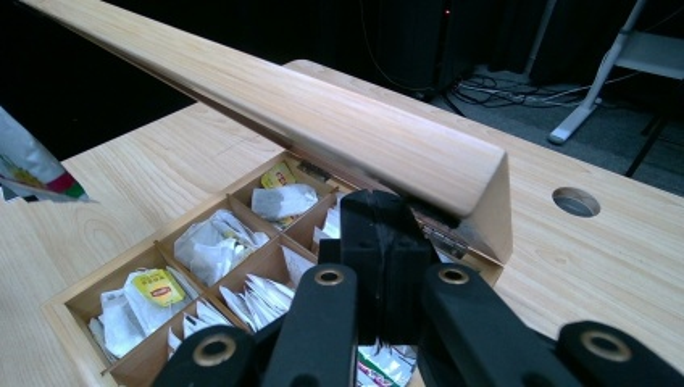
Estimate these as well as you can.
the spot at (26,231) camera depth (centimetres) = 39
the spot at (254,34) camera depth (centimetres) = 132
depth of the spot at (558,260) (centimetres) = 34
measured depth of the spot at (144,174) (centimetres) = 45
farther target (the spot at (407,81), the spot at (278,23)) = spot at (407,81)
camera range to the spot at (628,121) (centimetres) = 172
Distance (the spot at (407,81), the spot at (628,121)) (centimetres) = 111
